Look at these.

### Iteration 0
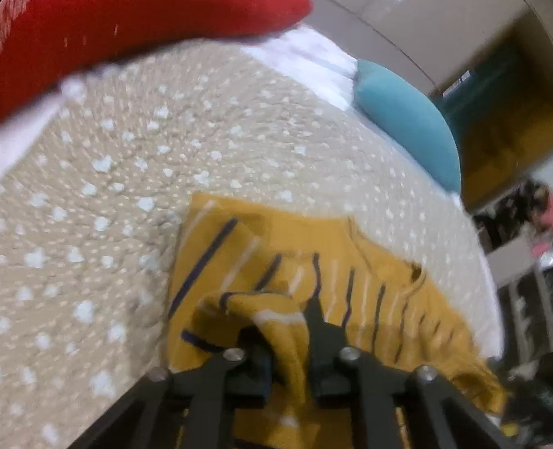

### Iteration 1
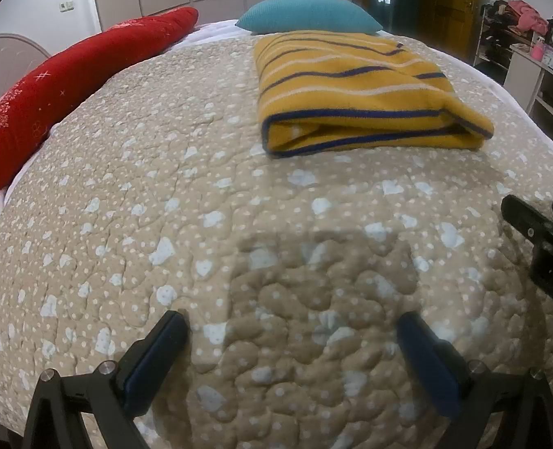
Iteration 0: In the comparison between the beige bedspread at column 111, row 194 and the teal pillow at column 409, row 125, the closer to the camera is the beige bedspread.
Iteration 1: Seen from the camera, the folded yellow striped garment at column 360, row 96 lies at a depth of 153 mm.
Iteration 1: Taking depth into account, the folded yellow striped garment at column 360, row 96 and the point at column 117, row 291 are 200 mm apart.
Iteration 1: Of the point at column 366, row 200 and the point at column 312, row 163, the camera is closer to the point at column 366, row 200.
